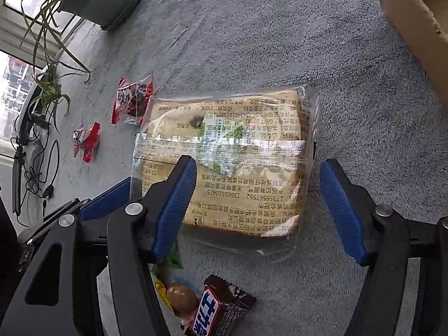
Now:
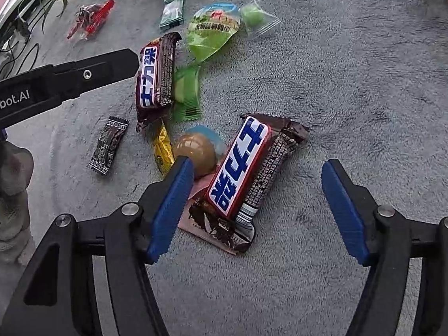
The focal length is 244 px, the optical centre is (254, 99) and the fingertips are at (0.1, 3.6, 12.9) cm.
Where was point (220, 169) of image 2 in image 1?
[200, 304]
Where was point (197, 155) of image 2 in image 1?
[182, 298]
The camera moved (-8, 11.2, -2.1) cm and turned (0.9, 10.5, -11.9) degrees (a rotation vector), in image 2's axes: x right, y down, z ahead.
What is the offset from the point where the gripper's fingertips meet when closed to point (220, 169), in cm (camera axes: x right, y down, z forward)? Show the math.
In image 1: (200, 304)
Lens distortion: too large to triangulate
Estimated depth ≈ 12.8 cm
Right of the camera ≈ -1.9 cm
Down from the camera ≈ 3.8 cm
Offset = (right, down, depth) − fingertips = (-1.9, 3.8, 12.8) − (0.1, 3.6, 12.9) = (-2.0, 0.2, -0.1) cm
Would the fingertips close on that exact spot? yes
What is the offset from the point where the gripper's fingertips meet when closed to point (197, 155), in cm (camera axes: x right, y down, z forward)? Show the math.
In image 1: (182, 298)
Lens distortion: too large to triangulate
Estimated depth ≈ 14.1 cm
Right of the camera ≈ -3.4 cm
Down from the camera ≈ 3.4 cm
Offset = (right, down, depth) − fingertips = (-3.4, 3.4, 14.1) − (0.1, 3.6, 12.9) = (-3.5, -0.2, 1.2) cm
Would the fingertips close on that exact spot? maybe
